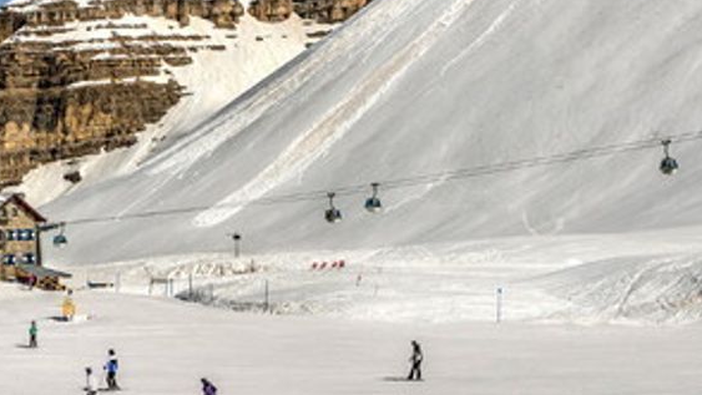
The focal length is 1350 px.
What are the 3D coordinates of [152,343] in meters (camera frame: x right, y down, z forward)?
(-7.68, 5.65, 51.98)

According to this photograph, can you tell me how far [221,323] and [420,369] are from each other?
19145mm

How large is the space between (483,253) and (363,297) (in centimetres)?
1541

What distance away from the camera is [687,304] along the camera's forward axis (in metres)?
54.0

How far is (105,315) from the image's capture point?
62.9m

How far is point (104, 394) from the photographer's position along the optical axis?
3852 cm

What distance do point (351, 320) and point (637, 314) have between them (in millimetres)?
12244

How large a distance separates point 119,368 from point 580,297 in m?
22.1

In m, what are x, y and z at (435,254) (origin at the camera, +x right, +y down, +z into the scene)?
(4.94, 3.35, 79.03)

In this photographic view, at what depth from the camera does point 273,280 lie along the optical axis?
235 ft

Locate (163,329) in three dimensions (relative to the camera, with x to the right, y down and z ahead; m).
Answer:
(-7.89, 5.57, 56.60)

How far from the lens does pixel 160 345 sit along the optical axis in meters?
51.1

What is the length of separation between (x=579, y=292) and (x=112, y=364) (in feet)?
87.4

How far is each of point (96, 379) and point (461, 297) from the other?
73.5ft

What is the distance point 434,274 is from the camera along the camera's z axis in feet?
222

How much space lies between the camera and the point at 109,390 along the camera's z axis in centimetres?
3906

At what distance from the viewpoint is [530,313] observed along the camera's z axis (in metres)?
57.2

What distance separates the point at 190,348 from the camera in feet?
164
